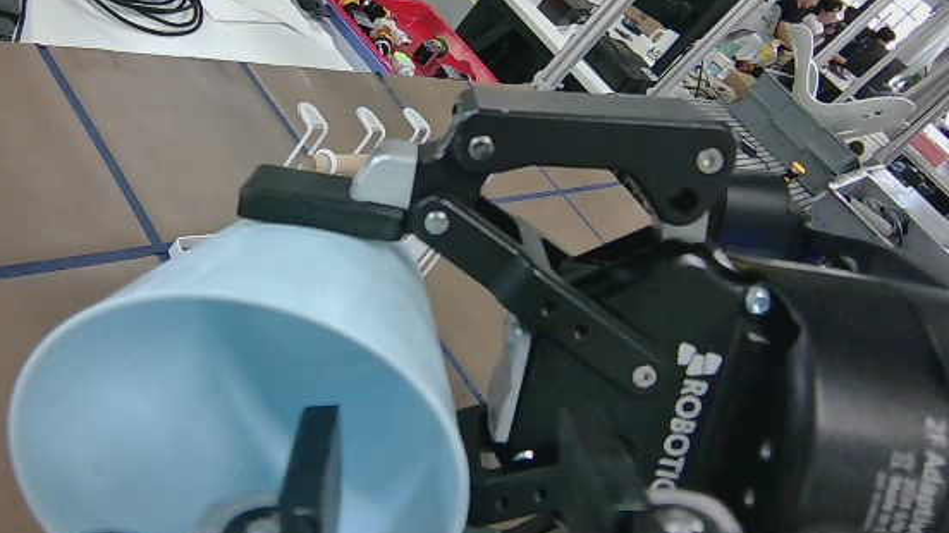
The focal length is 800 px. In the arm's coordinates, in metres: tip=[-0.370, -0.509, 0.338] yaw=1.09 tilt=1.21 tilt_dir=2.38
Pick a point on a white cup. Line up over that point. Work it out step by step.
White cup: at (155, 408)
Spot straight below the gripper: (431, 478)
Gap right in the image ≈ -0.052 m
Gap up in the image ≈ 0.016 m
Image right, in the arm's axes = (cos(yaw), sin(yaw)) = (cos(1.09), sin(1.09)) = (0.462, 0.887)
Image up, in the arm's axes = (-sin(yaw), cos(yaw)) = (-0.887, 0.462)
Move = gap right × image right + gap up × image up = -0.052 × (0.462, 0.887) + 0.016 × (-0.887, 0.462) = (-0.038, -0.039) m
New position = tip + move = (-0.370, -0.509) + (-0.038, -0.039) = (-0.408, -0.548) m
Length of the move = √((-0.038)² + (-0.039)²) = 0.054 m
Lined up before moving (within 0.02 m)? 0.054 ≥ 0.02, so no
